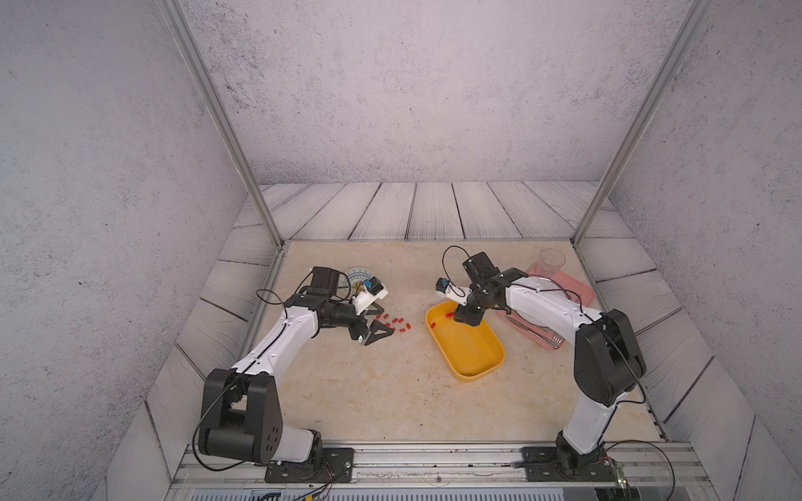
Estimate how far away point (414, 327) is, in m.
0.997
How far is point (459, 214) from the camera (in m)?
1.183
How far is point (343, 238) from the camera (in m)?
1.272
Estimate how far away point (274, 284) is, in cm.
113.4
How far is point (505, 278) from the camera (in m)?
0.679
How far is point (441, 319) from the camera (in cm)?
99.3
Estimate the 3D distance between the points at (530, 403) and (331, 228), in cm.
90.5
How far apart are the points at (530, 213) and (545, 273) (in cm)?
24.1
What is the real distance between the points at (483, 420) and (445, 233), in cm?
68.6
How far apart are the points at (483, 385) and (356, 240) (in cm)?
71.7
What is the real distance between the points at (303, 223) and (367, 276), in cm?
35.6
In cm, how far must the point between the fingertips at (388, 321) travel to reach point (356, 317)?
10.6
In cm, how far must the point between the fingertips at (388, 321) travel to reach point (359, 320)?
10.7
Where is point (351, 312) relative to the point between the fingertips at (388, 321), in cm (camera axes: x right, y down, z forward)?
-8.1, -3.7, -7.8
